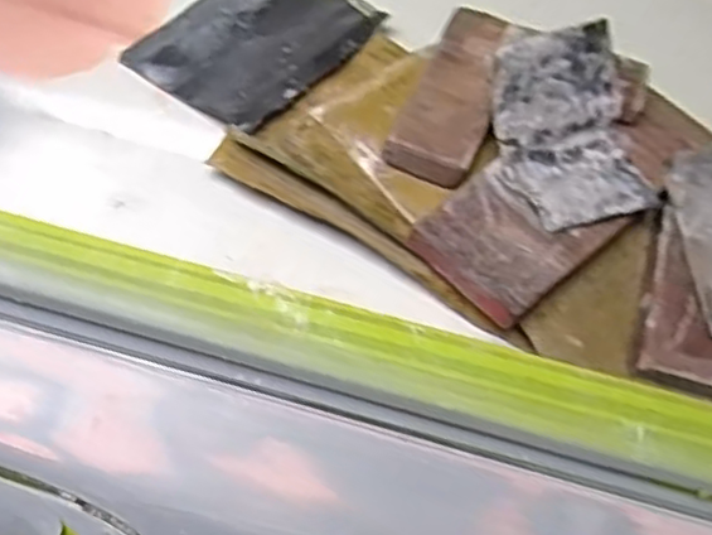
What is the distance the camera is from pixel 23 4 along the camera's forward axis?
1.752ft

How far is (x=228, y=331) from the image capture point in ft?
1.342

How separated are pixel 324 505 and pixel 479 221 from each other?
179 mm

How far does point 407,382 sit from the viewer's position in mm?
418

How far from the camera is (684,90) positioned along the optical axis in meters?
0.605

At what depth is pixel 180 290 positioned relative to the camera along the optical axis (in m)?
0.412

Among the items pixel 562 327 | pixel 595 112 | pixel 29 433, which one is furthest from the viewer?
pixel 595 112

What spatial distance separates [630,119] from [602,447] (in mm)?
197

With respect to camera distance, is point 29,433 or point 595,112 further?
point 595,112

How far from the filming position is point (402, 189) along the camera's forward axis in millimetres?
497

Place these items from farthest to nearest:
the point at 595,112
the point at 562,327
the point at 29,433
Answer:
the point at 595,112 → the point at 562,327 → the point at 29,433

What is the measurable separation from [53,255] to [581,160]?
0.304 meters

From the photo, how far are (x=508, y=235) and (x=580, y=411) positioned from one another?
10.4 centimetres

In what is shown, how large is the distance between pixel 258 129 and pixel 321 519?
235mm

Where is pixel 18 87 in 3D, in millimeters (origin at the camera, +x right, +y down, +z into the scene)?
(-214, -114, 481)

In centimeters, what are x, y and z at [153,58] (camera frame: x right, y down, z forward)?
(-13.2, -13.0, 50.6)

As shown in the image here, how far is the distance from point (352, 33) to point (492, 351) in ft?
0.768

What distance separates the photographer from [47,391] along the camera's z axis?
0.392 meters

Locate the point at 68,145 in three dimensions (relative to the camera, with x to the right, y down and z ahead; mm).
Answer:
(-178, -76, 471)

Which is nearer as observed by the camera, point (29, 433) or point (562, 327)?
point (29, 433)

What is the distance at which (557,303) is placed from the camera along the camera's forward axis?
1.548 feet

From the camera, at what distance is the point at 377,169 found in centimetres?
49.7

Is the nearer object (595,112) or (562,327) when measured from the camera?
(562,327)
